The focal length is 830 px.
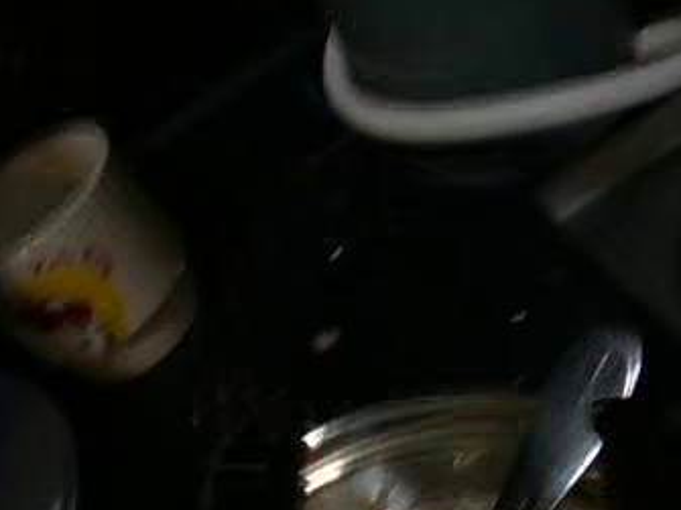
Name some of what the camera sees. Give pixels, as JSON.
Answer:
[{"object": "utensil handle", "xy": [543, 456]}]

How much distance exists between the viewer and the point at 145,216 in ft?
1.216

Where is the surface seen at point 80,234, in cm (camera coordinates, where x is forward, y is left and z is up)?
(33.9, 10.4, 0.8)

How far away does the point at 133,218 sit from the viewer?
0.362 meters

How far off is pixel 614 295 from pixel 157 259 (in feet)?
0.644

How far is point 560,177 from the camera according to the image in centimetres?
37.2

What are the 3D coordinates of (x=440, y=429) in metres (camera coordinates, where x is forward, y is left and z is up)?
(0.225, -0.028, -0.049)

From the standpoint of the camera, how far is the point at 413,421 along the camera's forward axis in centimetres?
22.9

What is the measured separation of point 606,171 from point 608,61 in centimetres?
5.4

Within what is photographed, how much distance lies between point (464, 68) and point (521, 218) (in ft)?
0.276

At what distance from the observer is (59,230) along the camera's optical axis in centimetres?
33.4

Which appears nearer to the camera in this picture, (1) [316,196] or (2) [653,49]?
(2) [653,49]

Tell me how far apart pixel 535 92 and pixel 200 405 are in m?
0.185

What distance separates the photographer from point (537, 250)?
352 mm

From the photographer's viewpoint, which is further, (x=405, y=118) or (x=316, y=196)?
(x=316, y=196)

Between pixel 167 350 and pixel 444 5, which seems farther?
pixel 167 350

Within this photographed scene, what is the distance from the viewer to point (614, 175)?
14.11 inches

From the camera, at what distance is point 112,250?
352 mm
